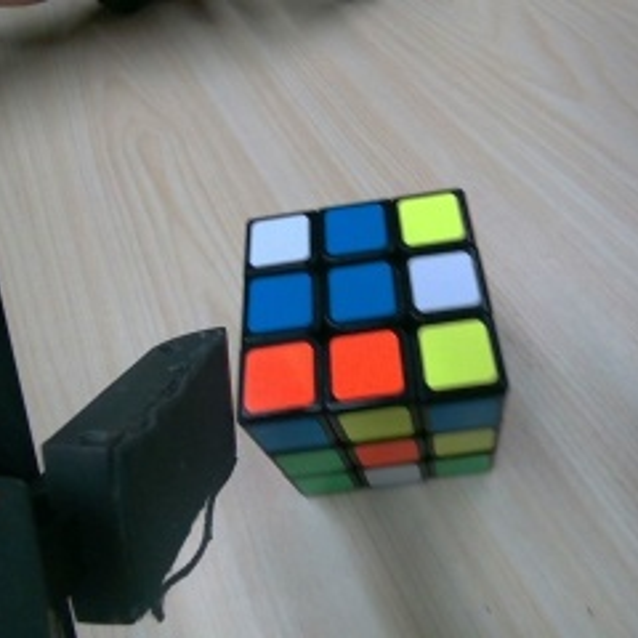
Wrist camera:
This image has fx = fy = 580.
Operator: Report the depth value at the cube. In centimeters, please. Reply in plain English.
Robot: Maybe 12.6 cm.
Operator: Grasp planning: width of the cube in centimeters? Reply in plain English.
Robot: That'd be about 5.5 cm.
